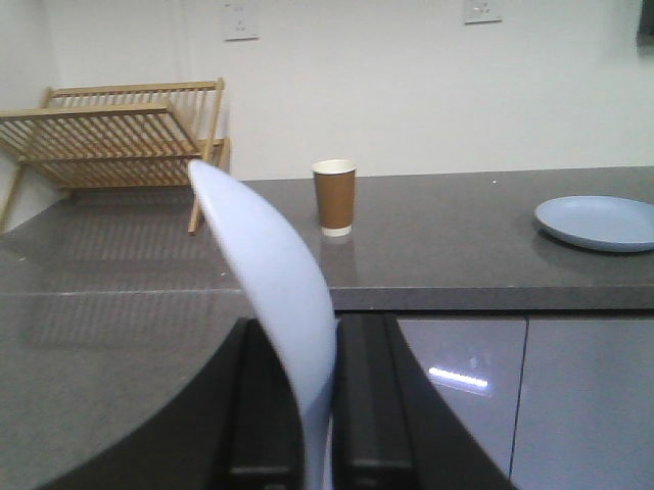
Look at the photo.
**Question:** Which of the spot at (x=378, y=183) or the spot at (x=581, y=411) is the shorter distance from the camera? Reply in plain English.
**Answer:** Going with the spot at (x=581, y=411).

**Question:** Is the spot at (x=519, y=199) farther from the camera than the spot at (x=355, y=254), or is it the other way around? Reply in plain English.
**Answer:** The spot at (x=519, y=199) is the more distant one.

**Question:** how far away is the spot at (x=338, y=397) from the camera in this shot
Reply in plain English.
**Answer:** About 0.088 meters from the camera.

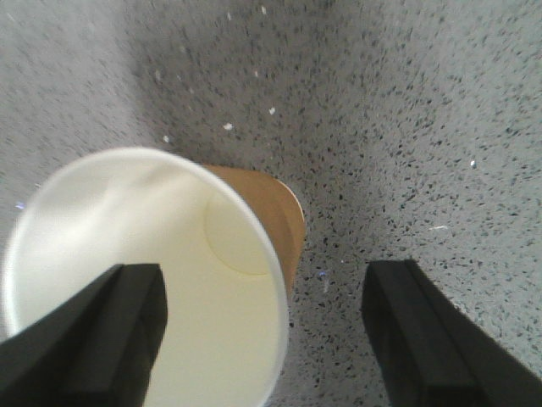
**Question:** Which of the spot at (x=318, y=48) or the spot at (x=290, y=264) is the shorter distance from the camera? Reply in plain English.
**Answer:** Going with the spot at (x=290, y=264).

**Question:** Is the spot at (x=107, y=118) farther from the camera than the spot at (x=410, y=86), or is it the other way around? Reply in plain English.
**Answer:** The spot at (x=107, y=118) is the more distant one.

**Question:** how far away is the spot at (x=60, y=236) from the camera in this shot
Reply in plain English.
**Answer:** About 0.147 meters from the camera.

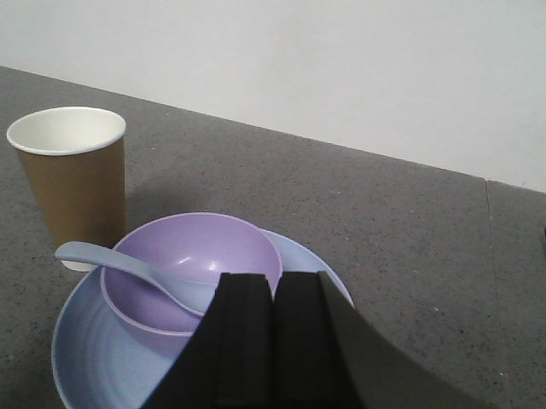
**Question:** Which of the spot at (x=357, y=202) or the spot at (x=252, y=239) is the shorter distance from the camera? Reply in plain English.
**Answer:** Going with the spot at (x=252, y=239).

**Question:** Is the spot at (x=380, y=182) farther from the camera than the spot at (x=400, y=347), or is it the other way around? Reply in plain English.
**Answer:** The spot at (x=380, y=182) is the more distant one.

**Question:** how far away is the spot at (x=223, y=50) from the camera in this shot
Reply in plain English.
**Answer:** About 0.671 meters from the camera.

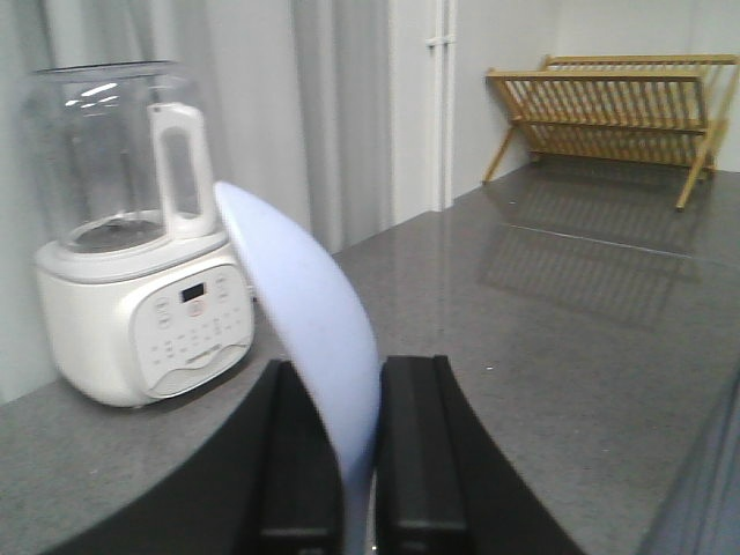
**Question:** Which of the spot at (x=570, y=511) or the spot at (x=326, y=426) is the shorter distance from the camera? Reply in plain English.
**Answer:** Going with the spot at (x=326, y=426).

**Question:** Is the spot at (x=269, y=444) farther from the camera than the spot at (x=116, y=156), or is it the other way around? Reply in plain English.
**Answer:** The spot at (x=116, y=156) is the more distant one.

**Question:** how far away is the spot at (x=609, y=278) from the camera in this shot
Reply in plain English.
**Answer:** About 0.903 meters from the camera.

